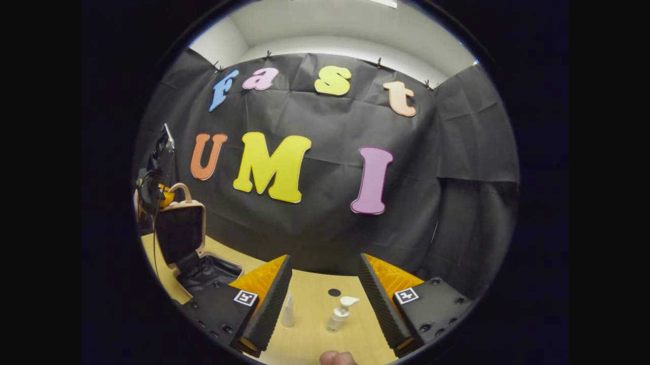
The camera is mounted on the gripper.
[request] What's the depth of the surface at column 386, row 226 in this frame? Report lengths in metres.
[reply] 0.742 metres.
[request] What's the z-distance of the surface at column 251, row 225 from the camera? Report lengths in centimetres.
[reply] 73.5 centimetres.
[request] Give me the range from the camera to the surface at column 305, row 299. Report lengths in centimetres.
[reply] 53.0 centimetres.
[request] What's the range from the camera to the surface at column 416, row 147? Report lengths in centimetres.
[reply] 71.9 centimetres.
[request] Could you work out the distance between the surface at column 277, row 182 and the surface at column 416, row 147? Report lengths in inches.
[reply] 28.0 inches.
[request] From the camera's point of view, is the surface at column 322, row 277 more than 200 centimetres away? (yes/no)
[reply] No.
